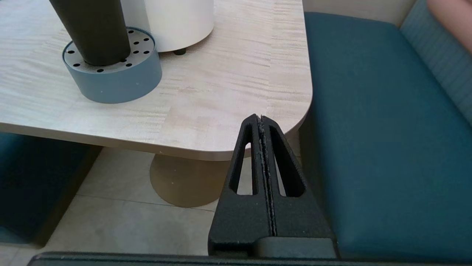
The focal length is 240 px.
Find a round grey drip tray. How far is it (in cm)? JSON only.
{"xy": [118, 82], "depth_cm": 30.7}
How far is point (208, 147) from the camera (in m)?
0.29
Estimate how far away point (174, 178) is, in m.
1.13
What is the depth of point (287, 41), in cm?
45.7
